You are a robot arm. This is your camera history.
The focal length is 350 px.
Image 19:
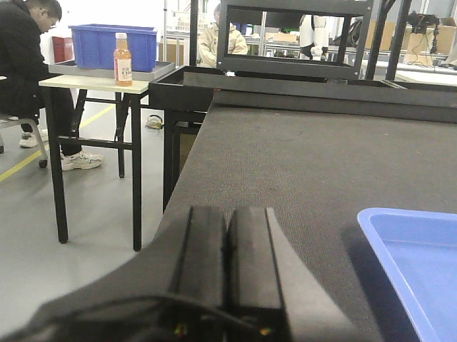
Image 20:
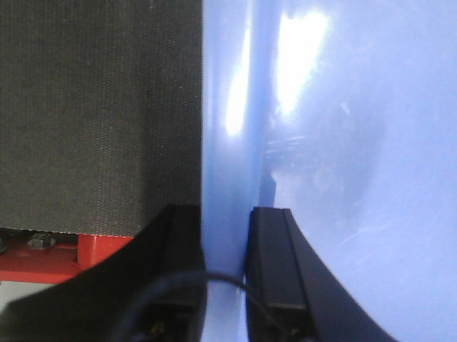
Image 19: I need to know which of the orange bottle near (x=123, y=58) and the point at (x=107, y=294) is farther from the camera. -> The orange bottle near (x=123, y=58).
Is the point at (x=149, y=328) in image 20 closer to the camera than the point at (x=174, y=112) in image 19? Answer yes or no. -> Yes.
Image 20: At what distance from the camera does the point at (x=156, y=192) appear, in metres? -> 0.22 m.
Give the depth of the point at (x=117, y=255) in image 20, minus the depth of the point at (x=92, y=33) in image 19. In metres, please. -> -1.26 m.
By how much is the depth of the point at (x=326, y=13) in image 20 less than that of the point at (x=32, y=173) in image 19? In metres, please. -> 2.38 m.
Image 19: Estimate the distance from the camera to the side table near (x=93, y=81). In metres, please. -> 1.31 m.
